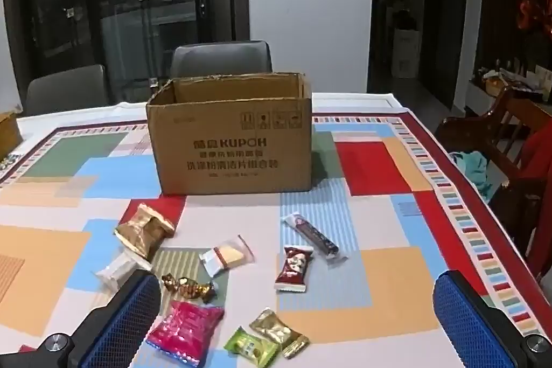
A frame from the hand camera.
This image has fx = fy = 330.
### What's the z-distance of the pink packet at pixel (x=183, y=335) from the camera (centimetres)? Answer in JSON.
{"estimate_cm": 27.0}

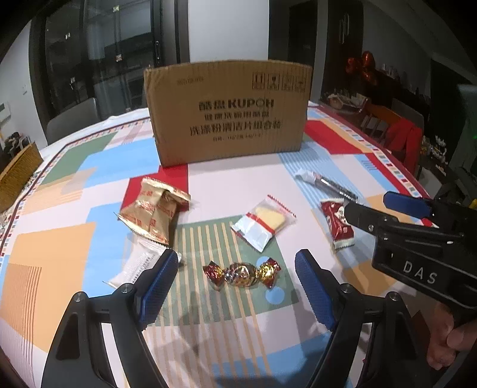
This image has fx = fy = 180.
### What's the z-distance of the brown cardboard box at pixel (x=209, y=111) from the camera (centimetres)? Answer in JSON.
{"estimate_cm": 21.7}

